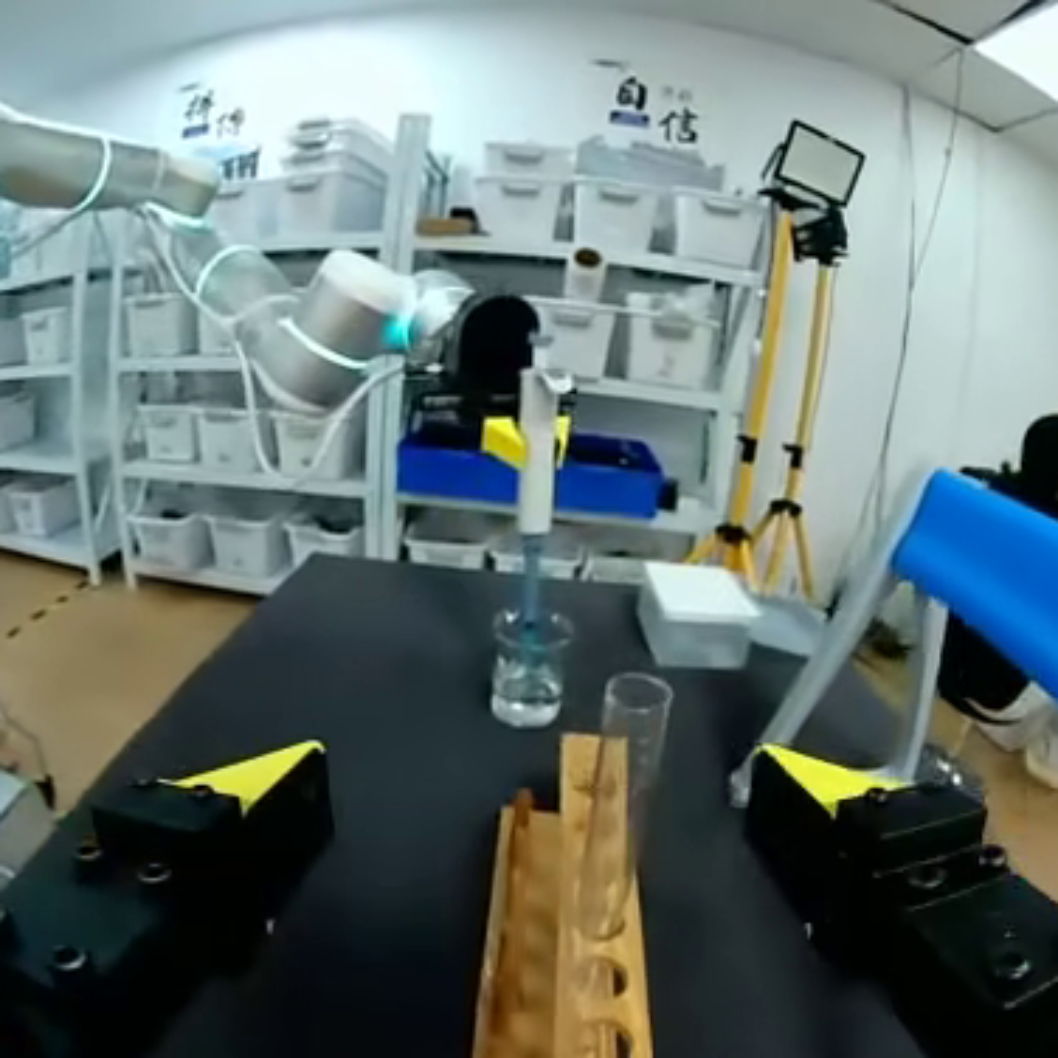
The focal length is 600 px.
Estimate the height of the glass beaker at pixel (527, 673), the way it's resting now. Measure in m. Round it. 0.08 metres
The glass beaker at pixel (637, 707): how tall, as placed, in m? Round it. 0.20 metres
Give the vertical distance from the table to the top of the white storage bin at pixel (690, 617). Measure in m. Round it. 0.07 metres
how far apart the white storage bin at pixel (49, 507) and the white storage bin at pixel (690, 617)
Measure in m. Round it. 3.00 metres
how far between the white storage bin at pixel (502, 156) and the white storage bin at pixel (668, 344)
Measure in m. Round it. 0.84 metres
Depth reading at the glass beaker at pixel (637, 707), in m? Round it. 0.17 metres
